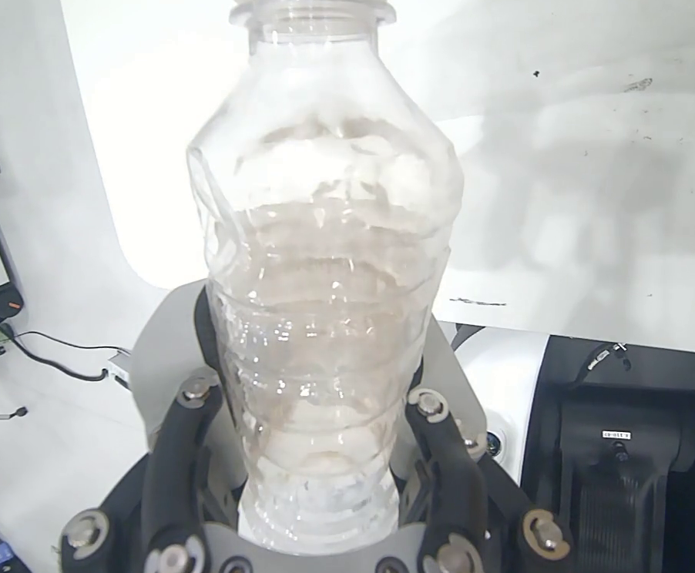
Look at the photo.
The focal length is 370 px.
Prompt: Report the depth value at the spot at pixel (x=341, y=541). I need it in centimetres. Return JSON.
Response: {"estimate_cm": 11.2}

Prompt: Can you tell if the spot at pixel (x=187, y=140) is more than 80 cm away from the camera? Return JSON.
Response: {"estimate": false}

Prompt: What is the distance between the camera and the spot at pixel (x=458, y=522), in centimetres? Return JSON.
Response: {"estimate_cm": 6.7}

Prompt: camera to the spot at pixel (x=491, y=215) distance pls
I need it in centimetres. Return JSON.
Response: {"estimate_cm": 24.7}

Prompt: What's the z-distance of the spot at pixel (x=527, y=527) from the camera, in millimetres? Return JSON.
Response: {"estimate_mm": 72}

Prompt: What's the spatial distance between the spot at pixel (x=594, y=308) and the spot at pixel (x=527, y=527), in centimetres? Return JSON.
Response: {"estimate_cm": 21.2}

